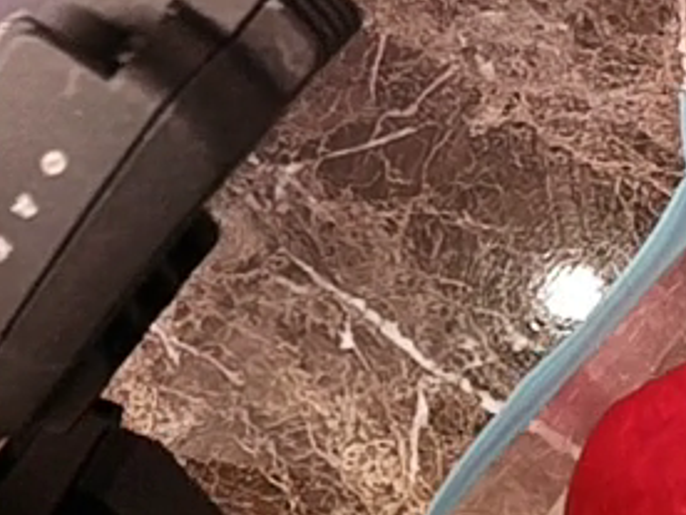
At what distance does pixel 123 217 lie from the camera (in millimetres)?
67

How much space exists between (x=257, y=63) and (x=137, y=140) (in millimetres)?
11

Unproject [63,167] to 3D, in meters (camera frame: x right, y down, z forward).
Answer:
(-0.023, -0.007, 0.066)

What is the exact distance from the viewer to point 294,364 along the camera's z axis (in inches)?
13.72

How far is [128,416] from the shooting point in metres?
0.38

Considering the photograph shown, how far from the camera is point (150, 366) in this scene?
1.266 feet

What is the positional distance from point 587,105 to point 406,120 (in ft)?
0.26

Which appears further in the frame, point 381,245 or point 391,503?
point 381,245

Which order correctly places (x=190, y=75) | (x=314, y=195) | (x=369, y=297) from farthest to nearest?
(x=314, y=195) → (x=369, y=297) → (x=190, y=75)

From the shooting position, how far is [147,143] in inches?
2.51

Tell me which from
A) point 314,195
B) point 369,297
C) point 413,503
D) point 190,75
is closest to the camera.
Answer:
point 190,75

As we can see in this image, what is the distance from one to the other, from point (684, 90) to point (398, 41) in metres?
0.13

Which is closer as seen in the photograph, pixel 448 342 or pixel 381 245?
pixel 448 342

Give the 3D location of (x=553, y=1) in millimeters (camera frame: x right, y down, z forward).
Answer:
(90, -112, 352)

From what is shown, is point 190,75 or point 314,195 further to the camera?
point 314,195

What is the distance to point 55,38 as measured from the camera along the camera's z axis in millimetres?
64

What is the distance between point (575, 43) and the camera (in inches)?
13.33

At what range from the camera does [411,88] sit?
370 millimetres

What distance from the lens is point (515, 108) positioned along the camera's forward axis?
34.1 cm

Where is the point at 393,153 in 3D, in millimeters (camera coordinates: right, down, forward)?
(22, -45, 362)

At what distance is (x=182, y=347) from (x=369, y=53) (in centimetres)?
15.9

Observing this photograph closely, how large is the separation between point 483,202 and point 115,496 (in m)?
0.24

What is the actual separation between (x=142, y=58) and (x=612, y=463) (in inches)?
4.41
